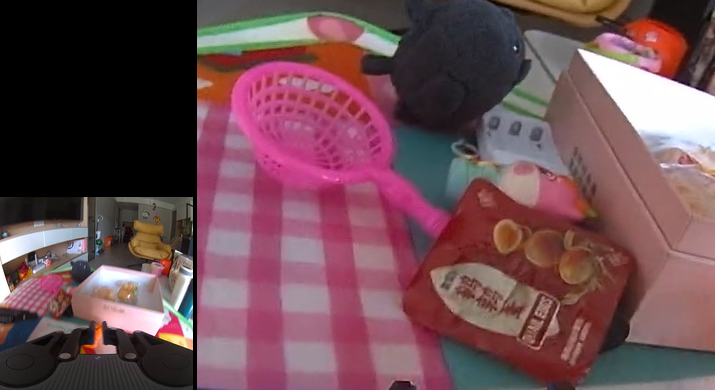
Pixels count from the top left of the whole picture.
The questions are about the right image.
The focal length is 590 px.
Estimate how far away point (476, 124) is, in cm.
36.4
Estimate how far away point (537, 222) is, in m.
0.25
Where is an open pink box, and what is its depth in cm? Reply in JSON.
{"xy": [696, 275], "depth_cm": 23.0}
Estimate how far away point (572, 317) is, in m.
0.22
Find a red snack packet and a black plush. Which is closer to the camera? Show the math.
Red snack packet: pixel (517, 285), depth ~ 22.8 cm
Black plush: pixel (461, 55), depth ~ 30.5 cm
Compare the depths: 22.8 < 30.5
Answer: red snack packet
